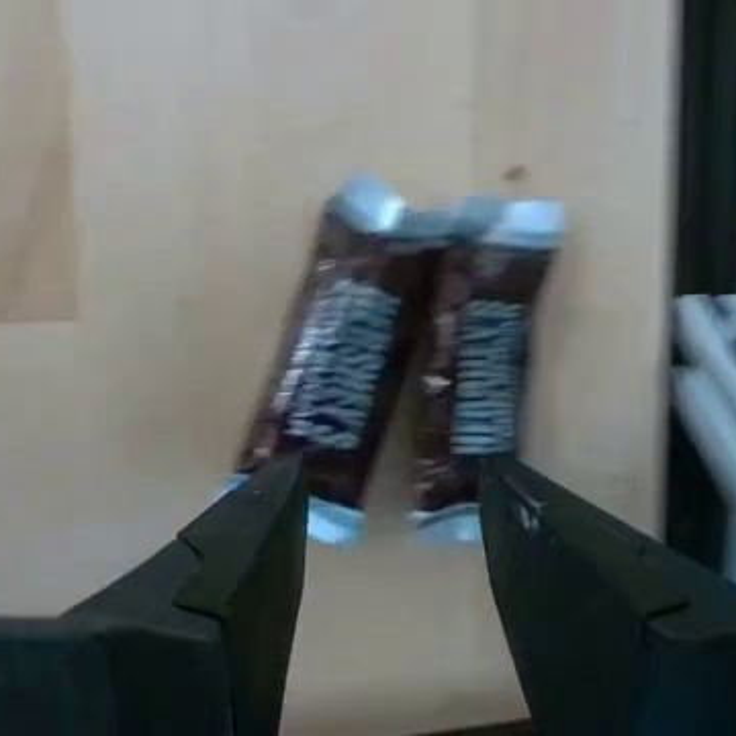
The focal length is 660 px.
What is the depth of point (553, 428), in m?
0.17
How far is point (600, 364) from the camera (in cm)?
16.6
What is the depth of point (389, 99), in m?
0.15
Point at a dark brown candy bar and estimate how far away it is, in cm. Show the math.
Location: (501, 252)
Edge pixels: (441, 536), (510, 204)
Size in pixels = sqrt((510 - 441)**2 + (536 - 204)**2) = 339 px
Physical size ~ 7.6 cm
Depth = focal length * physical size / size in pixels = 660 * 7.6 / 339 = 14.8 cm
